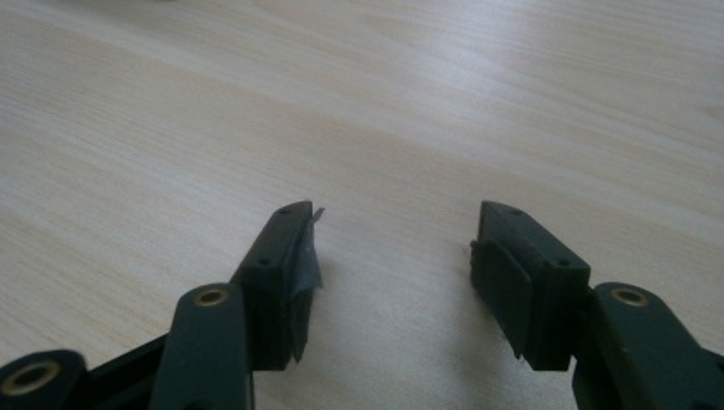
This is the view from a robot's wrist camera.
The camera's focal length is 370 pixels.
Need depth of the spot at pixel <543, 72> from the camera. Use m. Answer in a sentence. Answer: The spot at pixel <543, 72> sits 0.154 meters from the camera.
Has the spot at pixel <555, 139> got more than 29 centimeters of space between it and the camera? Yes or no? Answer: No
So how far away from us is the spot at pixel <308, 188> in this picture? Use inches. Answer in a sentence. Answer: The depth of the spot at pixel <308, 188> is 5.0 inches.
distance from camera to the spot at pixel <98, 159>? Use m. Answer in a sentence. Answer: The spot at pixel <98, 159> has a depth from the camera of 0.134 meters.
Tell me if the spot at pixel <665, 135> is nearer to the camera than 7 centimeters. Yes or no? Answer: No
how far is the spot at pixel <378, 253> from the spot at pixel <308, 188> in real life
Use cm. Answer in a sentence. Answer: The distance of the spot at pixel <308, 188> from the spot at pixel <378, 253> is about 3.3 centimeters.
